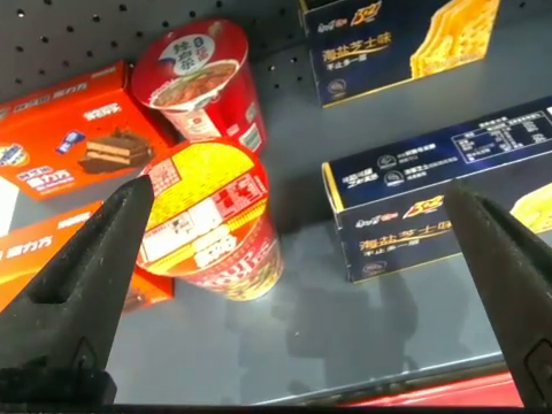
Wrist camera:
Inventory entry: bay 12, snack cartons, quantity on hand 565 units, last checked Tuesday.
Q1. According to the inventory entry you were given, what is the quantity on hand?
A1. 565 units

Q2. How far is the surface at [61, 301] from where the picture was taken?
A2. 7.8 cm

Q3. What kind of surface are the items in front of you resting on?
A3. They are resting on a smooth grey shelf.

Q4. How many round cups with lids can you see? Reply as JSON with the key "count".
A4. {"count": 2}

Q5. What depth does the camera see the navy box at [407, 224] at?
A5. 22.3 cm

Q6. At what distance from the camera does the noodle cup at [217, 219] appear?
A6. 21.6 cm

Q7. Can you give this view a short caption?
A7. Packaged snacks on a grey shelf

